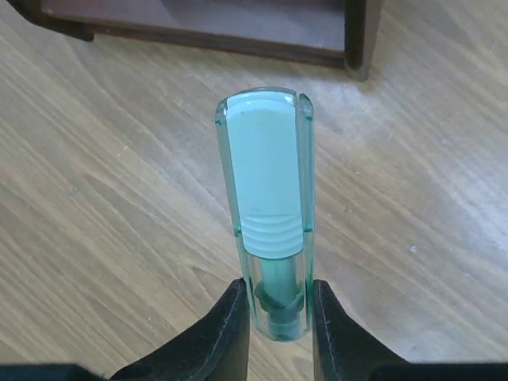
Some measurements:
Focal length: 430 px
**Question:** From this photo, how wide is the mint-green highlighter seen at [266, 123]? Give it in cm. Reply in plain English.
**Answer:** From the image, the width of the mint-green highlighter seen at [266, 123] is estimated at 2.4 cm.

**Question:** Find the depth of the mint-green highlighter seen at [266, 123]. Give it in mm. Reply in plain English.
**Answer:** In camera coordinates, the mint-green highlighter seen at [266, 123] has a depth of 106 mm.

